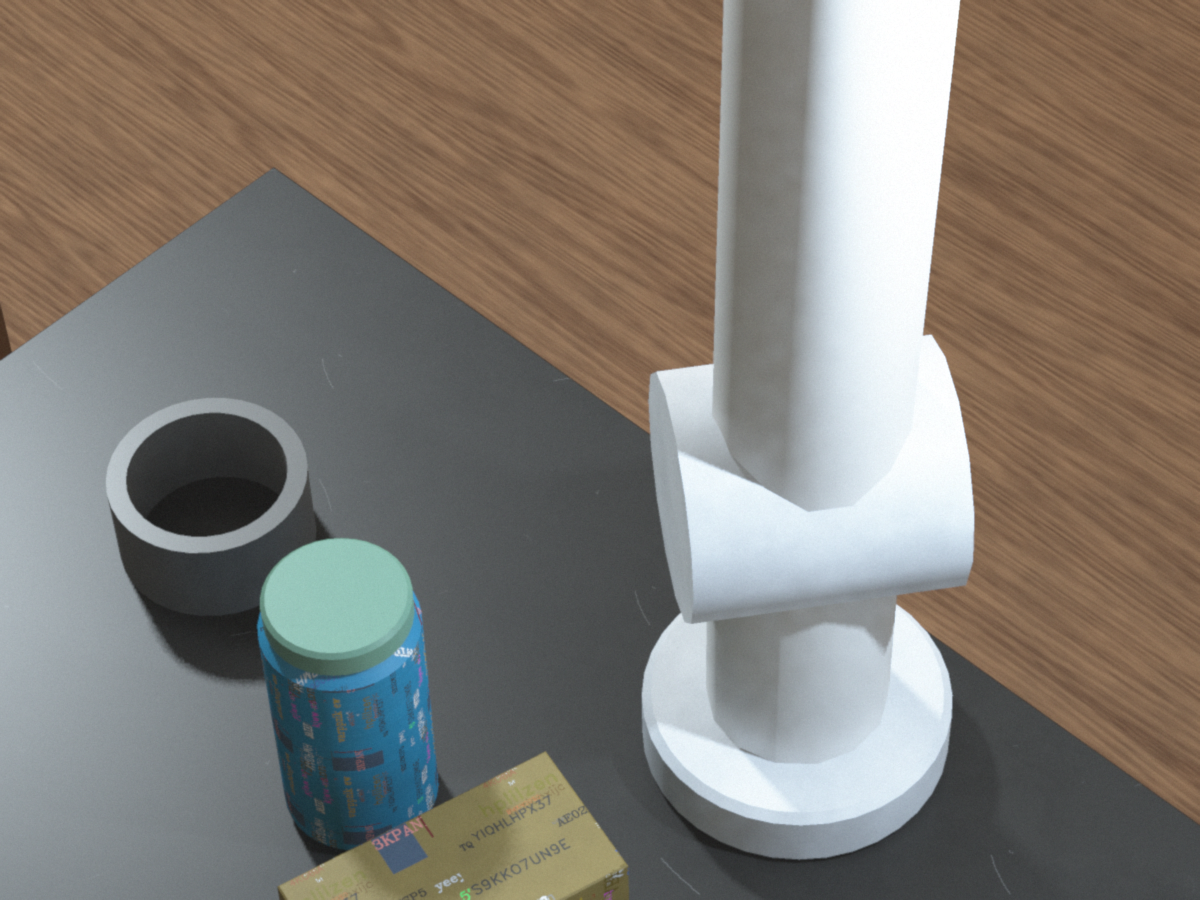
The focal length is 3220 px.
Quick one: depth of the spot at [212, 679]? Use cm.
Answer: approximately 149 centimetres
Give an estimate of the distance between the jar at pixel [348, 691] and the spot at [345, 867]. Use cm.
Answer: approximately 7 centimetres
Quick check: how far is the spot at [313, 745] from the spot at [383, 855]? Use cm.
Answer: approximately 6 centimetres
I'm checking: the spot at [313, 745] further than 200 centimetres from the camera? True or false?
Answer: false
